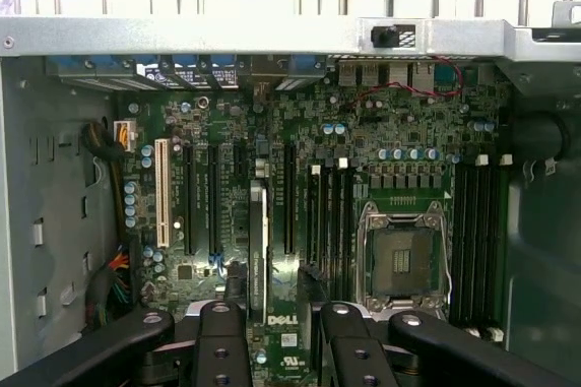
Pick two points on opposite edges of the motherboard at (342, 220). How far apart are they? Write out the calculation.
Real size ≈ 29.6 cm
Endpoints: (140, 244), (493, 203)
Apparent size = √((493 − 140)² + (244 − 203)²) = 355 px
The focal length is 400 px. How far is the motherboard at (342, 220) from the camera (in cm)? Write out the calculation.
Distance = focal length × real size / apparent size = 400 × 29.6 / 355 = 33.4 cm
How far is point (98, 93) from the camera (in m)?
0.291
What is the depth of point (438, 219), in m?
0.333
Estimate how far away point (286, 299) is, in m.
0.335
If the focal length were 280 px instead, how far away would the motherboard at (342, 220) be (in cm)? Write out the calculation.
Distance = focal length × real size / apparent size = 280 × 29.6 / 355 = 23.3 cm
